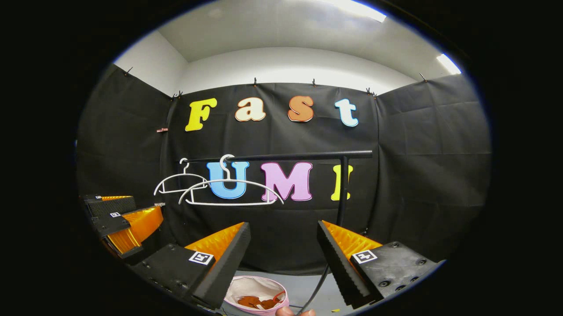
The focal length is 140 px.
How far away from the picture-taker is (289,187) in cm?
98.4

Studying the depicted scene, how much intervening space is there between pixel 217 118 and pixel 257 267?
1.563m

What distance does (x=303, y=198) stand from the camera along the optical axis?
98.1 centimetres

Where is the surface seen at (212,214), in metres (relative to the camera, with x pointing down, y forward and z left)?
(0.496, 0.983, 0.585)

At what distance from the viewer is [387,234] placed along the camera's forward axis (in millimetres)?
814

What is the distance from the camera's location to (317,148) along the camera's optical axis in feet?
3.336

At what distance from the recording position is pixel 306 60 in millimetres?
1186

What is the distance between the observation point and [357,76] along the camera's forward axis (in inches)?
45.47

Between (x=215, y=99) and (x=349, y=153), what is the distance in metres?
1.205

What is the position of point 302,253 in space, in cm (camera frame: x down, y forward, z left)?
(91.0, 96.7, -17.1)

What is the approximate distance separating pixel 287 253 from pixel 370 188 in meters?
0.926

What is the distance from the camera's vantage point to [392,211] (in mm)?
834

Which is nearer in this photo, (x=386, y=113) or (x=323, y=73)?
(x=386, y=113)

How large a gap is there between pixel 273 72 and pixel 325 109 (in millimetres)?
704

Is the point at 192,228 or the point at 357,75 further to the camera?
the point at 357,75

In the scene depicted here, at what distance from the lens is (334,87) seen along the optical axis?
106.4 centimetres

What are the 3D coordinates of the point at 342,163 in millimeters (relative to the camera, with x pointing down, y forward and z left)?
(4, 284, -127)

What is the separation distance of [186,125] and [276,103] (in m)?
0.816

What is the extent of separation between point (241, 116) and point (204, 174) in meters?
0.598

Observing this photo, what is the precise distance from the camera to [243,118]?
1034 millimetres

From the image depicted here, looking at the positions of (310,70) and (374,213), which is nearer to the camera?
(374,213)
